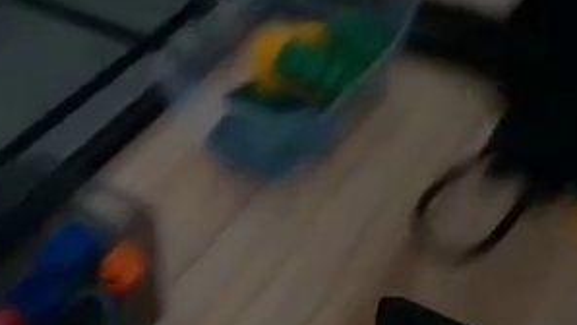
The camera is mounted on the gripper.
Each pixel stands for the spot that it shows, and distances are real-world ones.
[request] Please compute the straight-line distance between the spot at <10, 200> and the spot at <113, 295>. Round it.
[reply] about 0.11 m
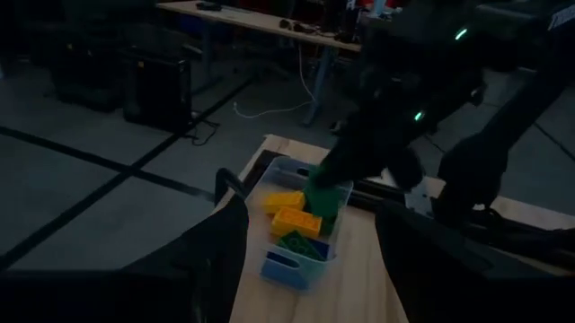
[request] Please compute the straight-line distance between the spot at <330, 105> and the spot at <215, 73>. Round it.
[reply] about 1.40 m
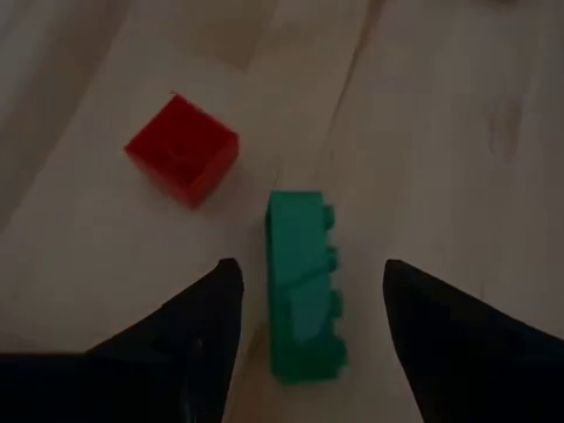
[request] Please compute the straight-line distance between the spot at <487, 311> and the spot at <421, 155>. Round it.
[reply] about 0.13 m
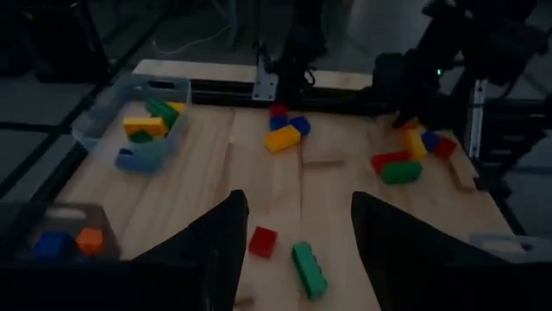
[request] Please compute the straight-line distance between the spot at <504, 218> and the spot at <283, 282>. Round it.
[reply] about 0.38 m
